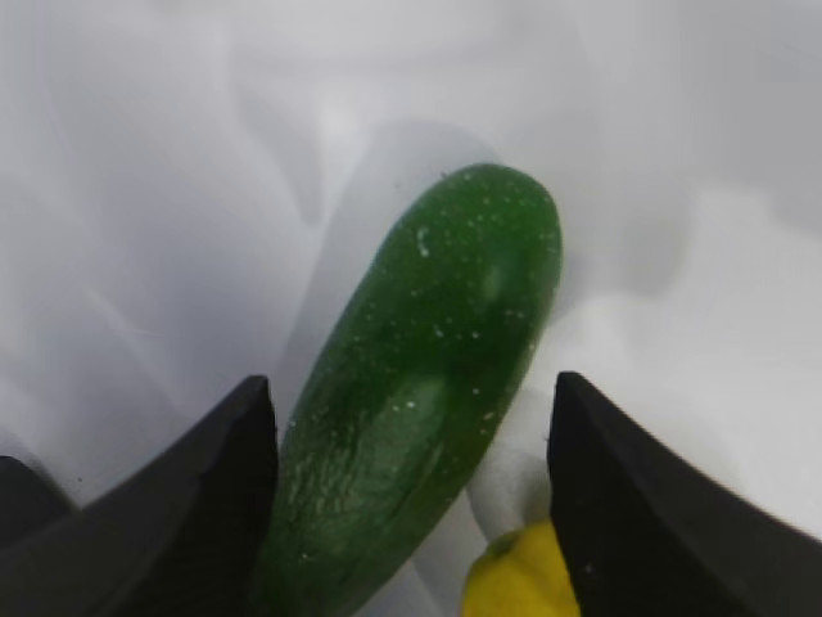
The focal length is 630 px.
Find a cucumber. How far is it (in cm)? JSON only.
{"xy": [424, 363], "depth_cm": 11.7}
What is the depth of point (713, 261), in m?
0.13
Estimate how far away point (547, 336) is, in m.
0.15
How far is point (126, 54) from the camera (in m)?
0.18
